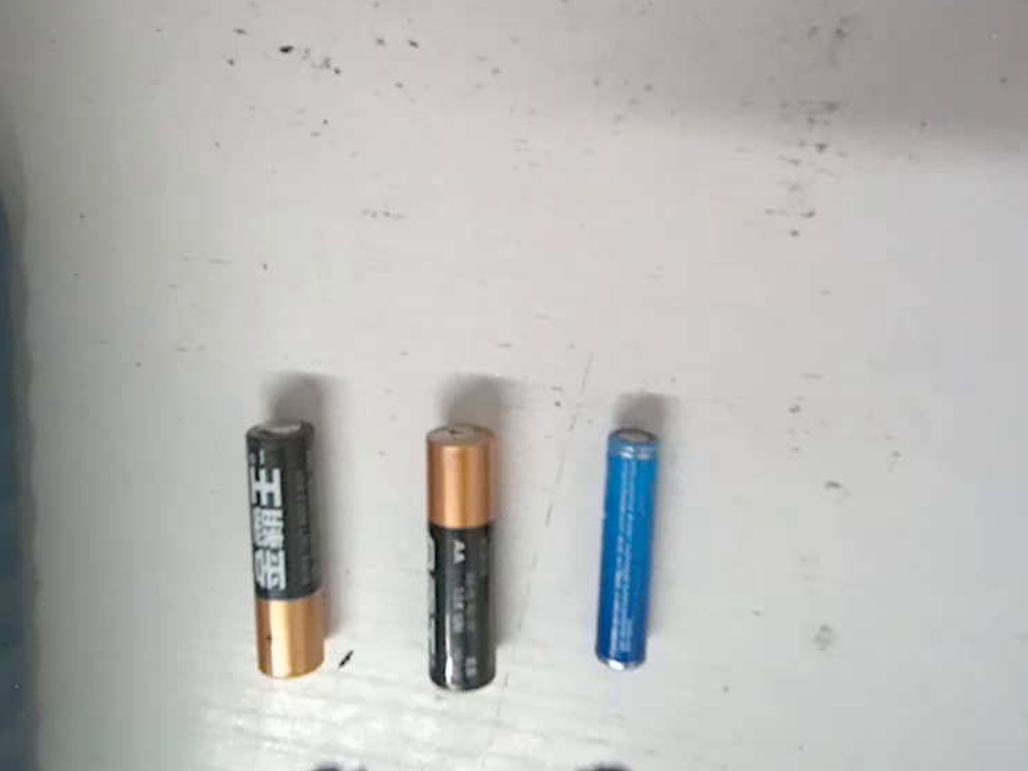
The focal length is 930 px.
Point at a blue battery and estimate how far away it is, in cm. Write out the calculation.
Pixel: (632, 448)
Opposite edges: (620, 669), (634, 429)
Size in pixels = sqrt((634 - 620)^2 + (669 - 429)^2) = 240 px
Actual size: about 4.5 cm
Distance from the camera = focal length * actual size / size in pixels = 930 * 4.5 / 240 = 17.4 cm
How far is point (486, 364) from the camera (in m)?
0.190
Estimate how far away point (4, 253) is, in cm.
20.6
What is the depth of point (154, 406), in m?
0.204
